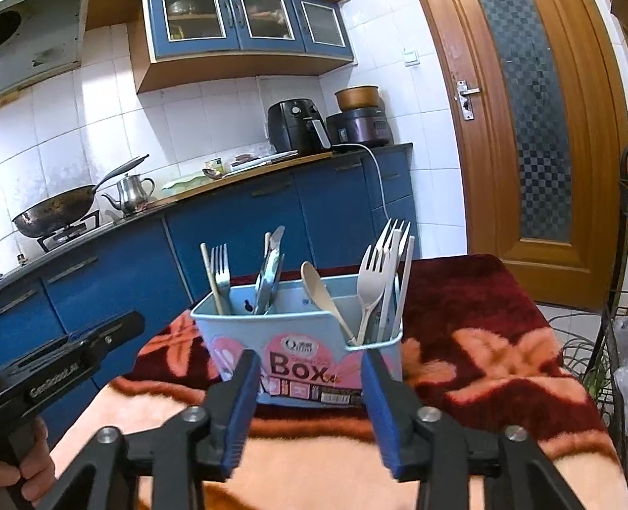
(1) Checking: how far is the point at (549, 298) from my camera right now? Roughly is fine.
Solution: 109 cm.
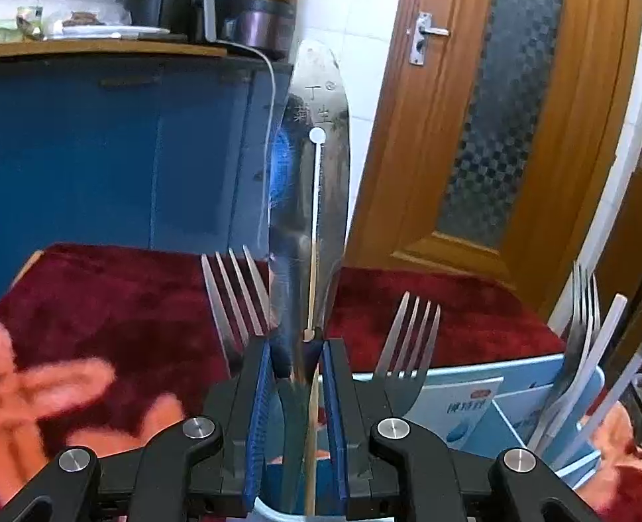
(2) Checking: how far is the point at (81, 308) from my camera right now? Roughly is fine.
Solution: 29 cm.
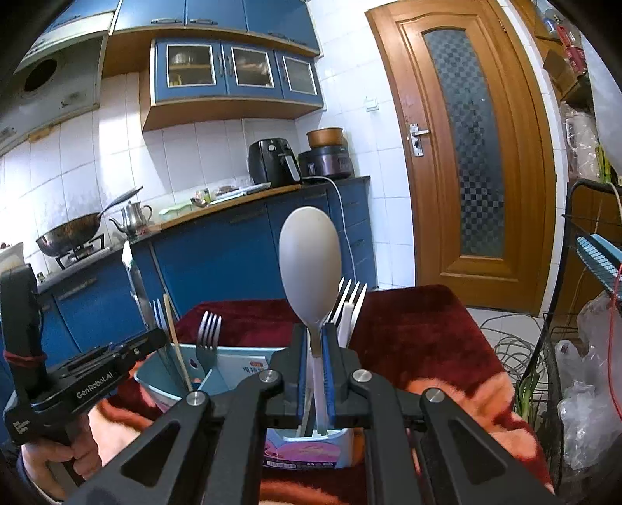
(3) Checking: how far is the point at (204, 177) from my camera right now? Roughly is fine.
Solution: 114 cm.
